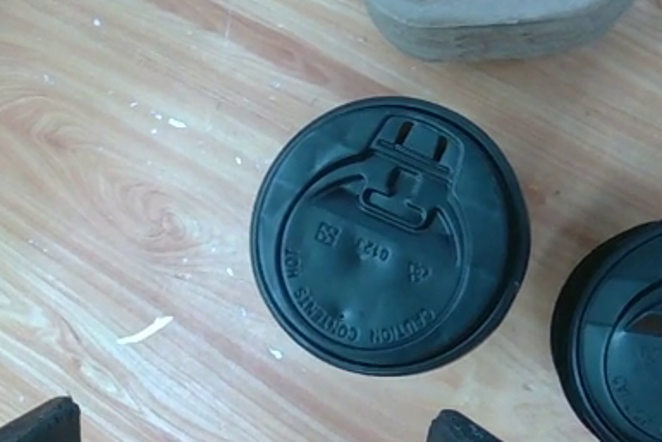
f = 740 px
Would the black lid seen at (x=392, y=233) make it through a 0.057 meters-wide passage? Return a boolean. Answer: false
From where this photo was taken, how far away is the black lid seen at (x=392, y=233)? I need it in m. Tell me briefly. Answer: 0.231 meters.
